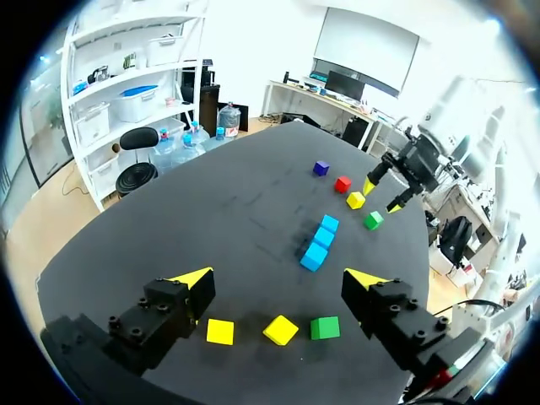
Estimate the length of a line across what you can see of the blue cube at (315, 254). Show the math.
True span ≈ 4.1 cm
Opposite edges: (307, 267), (321, 246)
Span in pixels = √((321 − 307)² + (267 − 246)²) = 25 px
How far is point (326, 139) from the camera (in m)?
0.703
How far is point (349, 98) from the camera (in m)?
2.199
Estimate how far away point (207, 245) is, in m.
0.268
